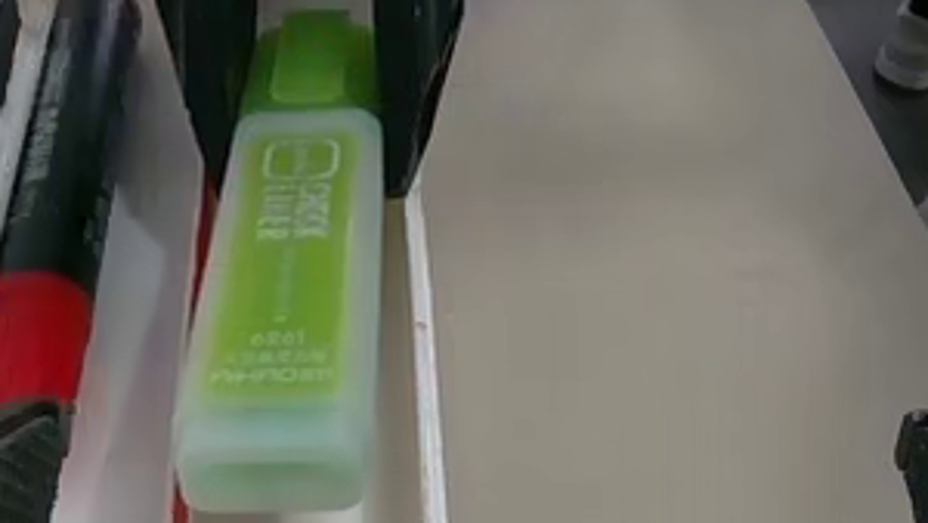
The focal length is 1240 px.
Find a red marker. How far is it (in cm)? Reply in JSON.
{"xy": [41, 205], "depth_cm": 20.0}
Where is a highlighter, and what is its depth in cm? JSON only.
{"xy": [283, 255], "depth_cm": 17.5}
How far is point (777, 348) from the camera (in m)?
0.19
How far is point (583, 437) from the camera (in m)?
0.18
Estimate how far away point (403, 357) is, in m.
0.19
